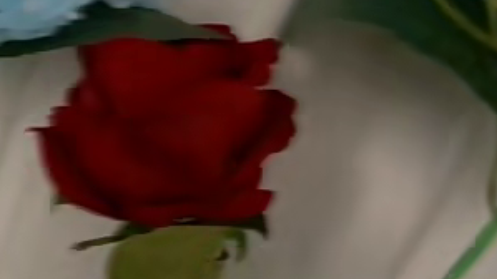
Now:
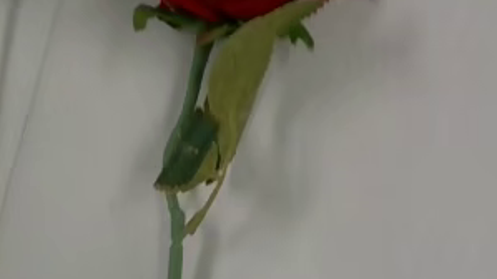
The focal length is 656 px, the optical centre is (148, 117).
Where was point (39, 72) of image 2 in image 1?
[15, 211]
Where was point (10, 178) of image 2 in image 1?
out of view
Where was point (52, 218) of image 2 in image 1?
out of view
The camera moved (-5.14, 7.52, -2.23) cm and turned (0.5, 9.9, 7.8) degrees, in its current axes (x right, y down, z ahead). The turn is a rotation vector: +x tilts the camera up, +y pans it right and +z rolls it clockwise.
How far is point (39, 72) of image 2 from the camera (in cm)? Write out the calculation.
In image 1: (15, 211)
Lens distortion: small
With the camera's turn undone = (15, 211) rotated by (-0.5, -9.9, -7.8) degrees = (-93, 248)
Disparity in y = 248 - 72 = 176 px
Pixels from centre = 248 - 117 = 131 px
Depth = (focal length · move down - pixels from centre · move ahead) / disparity = (656 · 7.52 - 131 · (-2.23)) / 176 = (4933.12 - (-292.13)) / 176 = 5225.25 / 176 = 29.7 cm
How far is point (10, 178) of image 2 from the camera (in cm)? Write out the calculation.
In image 1: out of view, so can't triangulate
Depth by eye ≈ 29.8 cm
